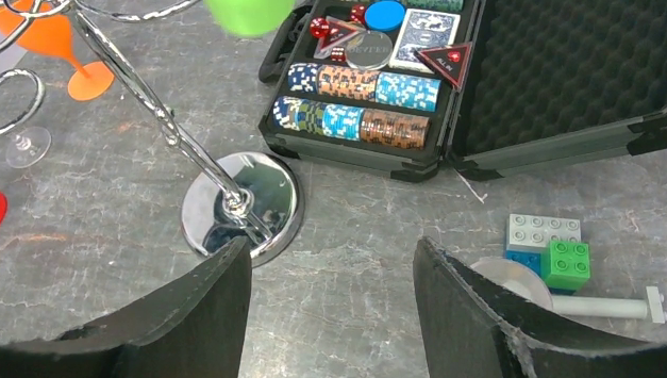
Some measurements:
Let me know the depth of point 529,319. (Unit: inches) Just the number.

3

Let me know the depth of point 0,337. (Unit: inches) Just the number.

21

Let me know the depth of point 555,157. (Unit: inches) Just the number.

15

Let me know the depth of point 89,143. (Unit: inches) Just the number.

25

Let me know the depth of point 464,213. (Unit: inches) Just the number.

19

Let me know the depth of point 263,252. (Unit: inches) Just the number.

20

